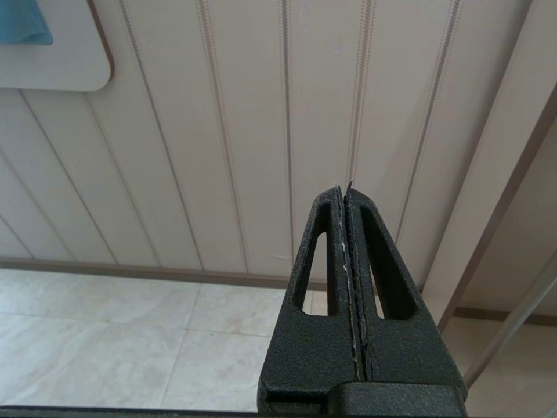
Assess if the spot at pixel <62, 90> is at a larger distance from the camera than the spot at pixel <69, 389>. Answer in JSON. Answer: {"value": false}
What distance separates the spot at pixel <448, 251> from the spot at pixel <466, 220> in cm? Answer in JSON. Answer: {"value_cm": 12}
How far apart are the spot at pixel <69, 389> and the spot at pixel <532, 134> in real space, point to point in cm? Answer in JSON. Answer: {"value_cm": 99}
